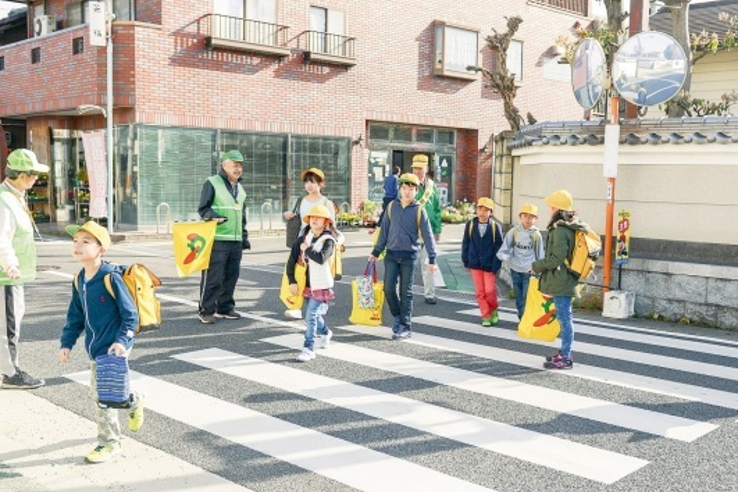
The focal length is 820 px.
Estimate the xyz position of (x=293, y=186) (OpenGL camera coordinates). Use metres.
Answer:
(-2.23, 1.76, -24.62)

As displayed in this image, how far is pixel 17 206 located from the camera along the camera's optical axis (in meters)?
6.81

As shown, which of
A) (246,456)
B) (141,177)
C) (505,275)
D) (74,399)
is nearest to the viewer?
(246,456)

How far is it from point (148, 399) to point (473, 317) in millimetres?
5042

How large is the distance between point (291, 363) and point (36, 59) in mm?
19465

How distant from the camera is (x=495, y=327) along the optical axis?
9954 millimetres

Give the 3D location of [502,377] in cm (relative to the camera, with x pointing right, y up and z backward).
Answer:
(123, -121, -743)

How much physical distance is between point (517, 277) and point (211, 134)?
14.4m

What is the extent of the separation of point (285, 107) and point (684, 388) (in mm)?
18514

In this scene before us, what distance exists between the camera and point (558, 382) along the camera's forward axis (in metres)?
7.24

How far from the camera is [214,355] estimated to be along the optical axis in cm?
824

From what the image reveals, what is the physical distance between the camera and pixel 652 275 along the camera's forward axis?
1058cm

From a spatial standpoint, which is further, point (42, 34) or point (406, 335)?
point (42, 34)

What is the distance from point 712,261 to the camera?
10.2 m

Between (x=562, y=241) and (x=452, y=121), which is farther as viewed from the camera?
(x=452, y=121)

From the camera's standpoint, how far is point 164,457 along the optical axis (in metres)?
5.35

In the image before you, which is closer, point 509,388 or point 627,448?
point 627,448

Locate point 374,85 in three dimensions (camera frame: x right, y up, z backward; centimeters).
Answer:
(19, 512, -2632)

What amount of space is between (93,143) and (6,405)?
16413 millimetres

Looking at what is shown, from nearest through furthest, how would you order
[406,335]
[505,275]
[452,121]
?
[406,335] → [505,275] → [452,121]

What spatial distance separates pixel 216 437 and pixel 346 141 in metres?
20.6

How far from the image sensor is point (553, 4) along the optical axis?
31.7 meters

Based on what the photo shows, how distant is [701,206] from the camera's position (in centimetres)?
1040
